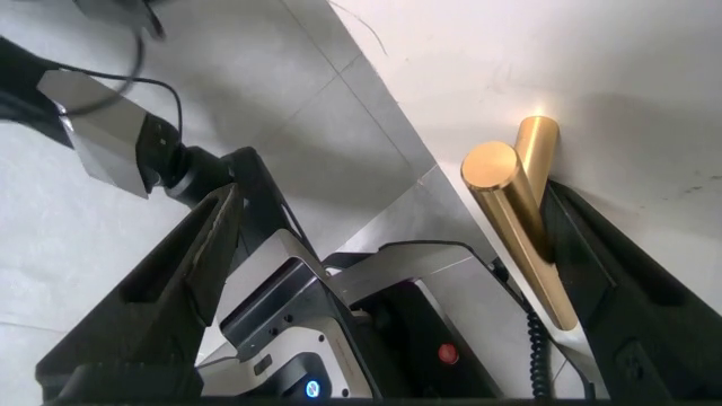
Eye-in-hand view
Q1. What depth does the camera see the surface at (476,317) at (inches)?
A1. 29.7 inches.

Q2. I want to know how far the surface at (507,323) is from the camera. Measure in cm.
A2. 72.0 centimetres.

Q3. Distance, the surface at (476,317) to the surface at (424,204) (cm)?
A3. 30.6 centimetres.

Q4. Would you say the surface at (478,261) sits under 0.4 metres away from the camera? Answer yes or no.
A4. No.

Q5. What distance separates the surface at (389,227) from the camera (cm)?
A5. 97.3 centimetres.

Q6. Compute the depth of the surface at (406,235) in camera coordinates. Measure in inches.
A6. 36.8 inches.

